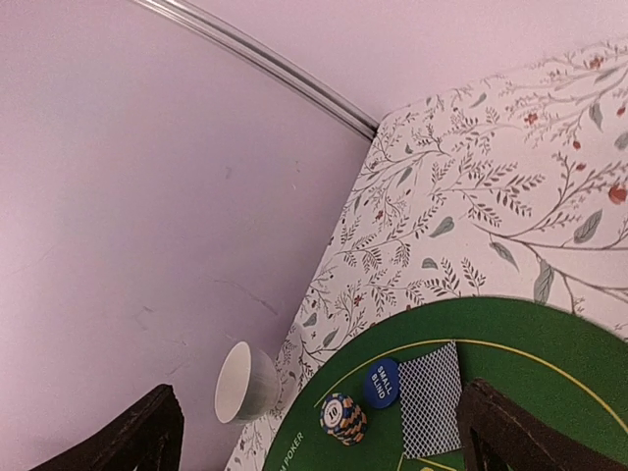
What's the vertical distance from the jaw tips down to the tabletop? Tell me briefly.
The tips are 0.166 m up.
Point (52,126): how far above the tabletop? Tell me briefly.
It's 0.463 m up.
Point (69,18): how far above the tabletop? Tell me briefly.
Its height is 0.554 m.
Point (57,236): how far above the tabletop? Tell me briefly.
It's 0.375 m up.
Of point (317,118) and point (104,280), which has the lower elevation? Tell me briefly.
It's point (317,118).
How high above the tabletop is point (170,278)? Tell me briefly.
Its height is 0.185 m.
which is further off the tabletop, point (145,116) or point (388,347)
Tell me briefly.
Point (145,116) is higher.
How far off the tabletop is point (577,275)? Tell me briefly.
It's 0.000 m up.
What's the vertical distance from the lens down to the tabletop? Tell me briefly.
The camera is at 0.228 m.
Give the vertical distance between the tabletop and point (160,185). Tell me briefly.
Its height is 0.259 m.
